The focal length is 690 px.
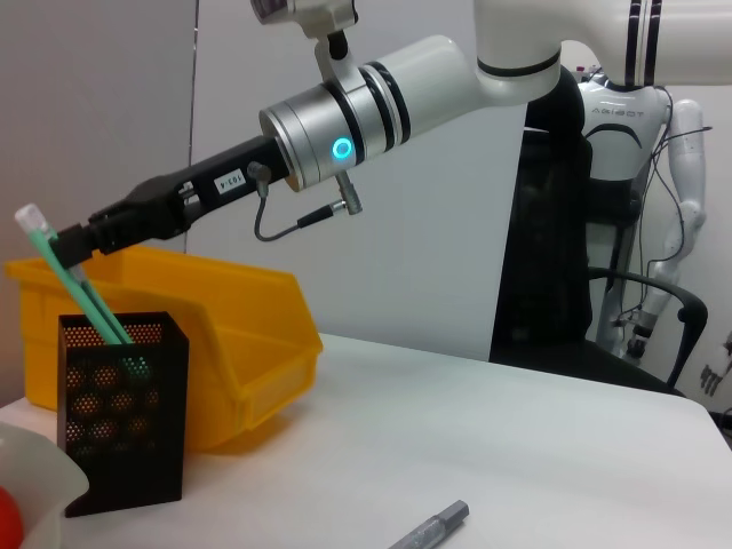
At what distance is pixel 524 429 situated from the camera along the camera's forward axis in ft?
2.069

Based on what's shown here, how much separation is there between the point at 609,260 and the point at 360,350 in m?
1.867

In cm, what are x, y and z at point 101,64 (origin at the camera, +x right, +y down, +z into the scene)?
(-24.8, -20.5, 67.8)

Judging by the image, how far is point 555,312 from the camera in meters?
1.963

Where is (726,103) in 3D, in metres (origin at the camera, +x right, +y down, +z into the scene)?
(1.283, -0.607, 2.453)

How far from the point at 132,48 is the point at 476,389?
49.9 cm

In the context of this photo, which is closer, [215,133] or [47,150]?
[47,150]

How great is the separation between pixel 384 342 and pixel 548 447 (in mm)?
323

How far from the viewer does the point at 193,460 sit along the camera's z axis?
0.513 m

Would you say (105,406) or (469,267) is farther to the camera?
(469,267)

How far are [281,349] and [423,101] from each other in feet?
0.821

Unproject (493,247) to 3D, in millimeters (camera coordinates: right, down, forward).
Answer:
(165, -36, 852)

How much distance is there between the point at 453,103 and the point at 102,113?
375 mm

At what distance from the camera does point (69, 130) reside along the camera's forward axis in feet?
2.121

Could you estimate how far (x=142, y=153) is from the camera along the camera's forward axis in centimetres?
77.1

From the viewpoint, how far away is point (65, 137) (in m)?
0.644

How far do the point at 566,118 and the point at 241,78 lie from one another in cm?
129.8

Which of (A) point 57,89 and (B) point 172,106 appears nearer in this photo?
(A) point 57,89

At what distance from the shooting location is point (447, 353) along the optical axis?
88.1 cm

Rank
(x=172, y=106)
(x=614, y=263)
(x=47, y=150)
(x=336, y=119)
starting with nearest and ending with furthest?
(x=336, y=119), (x=47, y=150), (x=172, y=106), (x=614, y=263)

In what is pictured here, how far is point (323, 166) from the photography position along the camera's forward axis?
0.479m

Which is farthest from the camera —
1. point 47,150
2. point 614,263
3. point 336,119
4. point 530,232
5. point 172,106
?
point 614,263

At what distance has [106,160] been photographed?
709 millimetres
